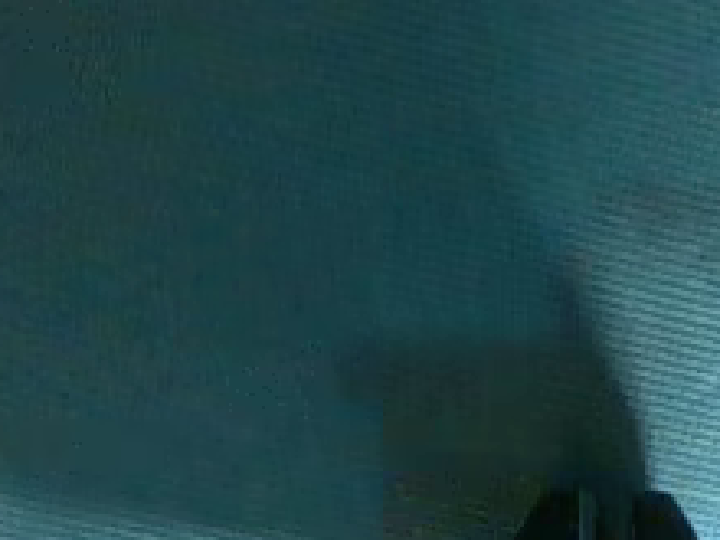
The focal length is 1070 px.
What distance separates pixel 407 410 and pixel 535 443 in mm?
13

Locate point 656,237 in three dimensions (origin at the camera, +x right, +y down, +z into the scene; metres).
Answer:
(0.028, -0.003, 0.097)

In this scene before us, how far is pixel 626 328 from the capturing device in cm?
9.9

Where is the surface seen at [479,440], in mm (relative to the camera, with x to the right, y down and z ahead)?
(12, 16, 103)

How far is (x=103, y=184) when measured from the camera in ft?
0.330

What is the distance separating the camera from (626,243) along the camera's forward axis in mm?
97

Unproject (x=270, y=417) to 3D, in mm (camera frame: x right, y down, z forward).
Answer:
(-8, 13, 105)

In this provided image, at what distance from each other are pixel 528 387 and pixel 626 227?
18 mm

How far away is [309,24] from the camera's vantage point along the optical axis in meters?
0.095

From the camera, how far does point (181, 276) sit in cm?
10.2

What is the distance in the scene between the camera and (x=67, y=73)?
98 millimetres

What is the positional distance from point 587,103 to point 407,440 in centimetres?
3.6

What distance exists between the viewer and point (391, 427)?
0.104 meters

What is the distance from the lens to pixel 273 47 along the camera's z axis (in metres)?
0.096

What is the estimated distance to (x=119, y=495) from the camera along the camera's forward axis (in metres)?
0.107

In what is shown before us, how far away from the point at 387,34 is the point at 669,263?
33 millimetres
